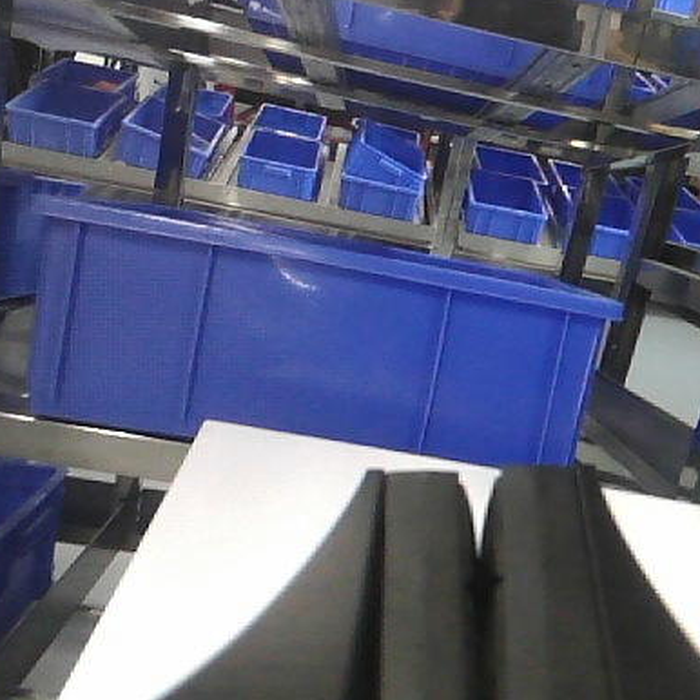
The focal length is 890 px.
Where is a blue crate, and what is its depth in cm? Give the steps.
Position in the image: (439, 358)
Opposite edges: (40, 302), (586, 388)
Size in pixels = sqrt((586 - 40)^2 + (388 - 302)^2) = 553 px
Actual size: about 43.7 cm
Depth = focal length * actual size / size in pixels = 890 * 43.7 / 553 = 70.3 cm
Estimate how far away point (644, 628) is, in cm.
8.3
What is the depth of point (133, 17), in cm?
95.9
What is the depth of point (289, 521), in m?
0.550
